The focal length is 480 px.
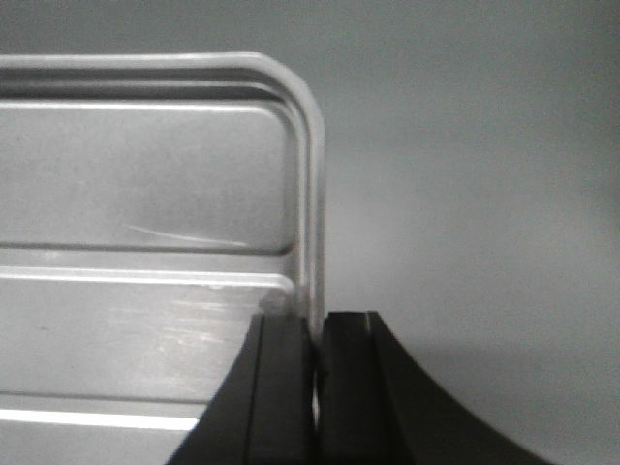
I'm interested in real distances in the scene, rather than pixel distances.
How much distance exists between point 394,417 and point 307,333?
0.033 metres

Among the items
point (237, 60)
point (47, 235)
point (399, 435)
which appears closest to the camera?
point (399, 435)

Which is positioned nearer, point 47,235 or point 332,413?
point 332,413

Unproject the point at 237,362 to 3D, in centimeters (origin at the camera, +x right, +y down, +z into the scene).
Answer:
(-1.4, 2.8, 9.1)

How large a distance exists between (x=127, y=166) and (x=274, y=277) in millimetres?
47

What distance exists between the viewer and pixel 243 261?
12.3 cm

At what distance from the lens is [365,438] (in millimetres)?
75

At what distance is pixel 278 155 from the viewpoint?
11.6cm

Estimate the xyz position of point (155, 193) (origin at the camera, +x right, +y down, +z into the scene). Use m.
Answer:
(-0.039, -0.006, 0.122)

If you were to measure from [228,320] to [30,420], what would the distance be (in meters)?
0.066

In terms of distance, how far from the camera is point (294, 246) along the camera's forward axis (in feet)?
0.395

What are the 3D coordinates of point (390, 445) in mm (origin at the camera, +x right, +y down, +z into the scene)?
(12, 34, 72)

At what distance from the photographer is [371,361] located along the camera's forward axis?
0.091m

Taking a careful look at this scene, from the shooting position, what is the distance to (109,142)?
121 millimetres

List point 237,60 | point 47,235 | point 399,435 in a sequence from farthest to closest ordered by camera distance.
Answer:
1. point 47,235
2. point 237,60
3. point 399,435

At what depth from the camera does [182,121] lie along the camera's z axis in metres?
0.116

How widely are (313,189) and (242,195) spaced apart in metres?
0.018

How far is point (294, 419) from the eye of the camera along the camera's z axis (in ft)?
0.245

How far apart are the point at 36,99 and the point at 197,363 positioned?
0.263 feet

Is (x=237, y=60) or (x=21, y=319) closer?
(x=237, y=60)

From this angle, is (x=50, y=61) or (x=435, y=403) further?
(x=50, y=61)

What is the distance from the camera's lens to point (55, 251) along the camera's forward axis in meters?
0.129
